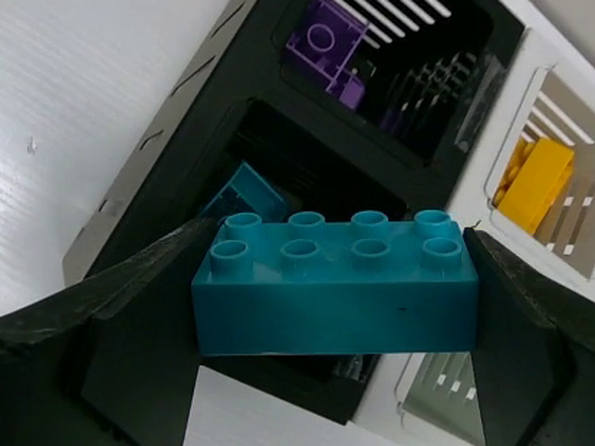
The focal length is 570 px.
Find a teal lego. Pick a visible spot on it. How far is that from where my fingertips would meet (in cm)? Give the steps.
Where the fingertips would meet: at (337, 238), depth ≈ 14.9 cm
Teal lego: at (335, 292), depth ≈ 12.2 cm
Ahead = object depth − fingertip depth = 12.2 − 14.9 = -2.7 cm
Right of the fingertips ≈ 0.1 cm
Down from the fingertips ≈ 0.9 cm
Straight-line distance = √(ahead² + right² + down²) = √((-2.7)² + 0.1² + 0.9²) = 2.8 cm
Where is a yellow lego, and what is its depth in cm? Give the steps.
Position in the image: (536, 181)
Opposite edges: (517, 172), (558, 196)
Size in the image = √((558 − 517)² + (196 − 172)²) = 48 px
True size ≈ 2.4 cm
Distance = focal length × true size ÷ size in the image = 570 × 2.4 ÷ 48 = 28.5 cm
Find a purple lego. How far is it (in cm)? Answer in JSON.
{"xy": [328, 56], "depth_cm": 26.1}
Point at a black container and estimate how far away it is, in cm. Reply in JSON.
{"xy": [188, 154], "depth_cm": 18.3}
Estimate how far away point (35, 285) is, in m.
0.271
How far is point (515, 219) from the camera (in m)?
0.293
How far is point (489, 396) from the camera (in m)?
0.113
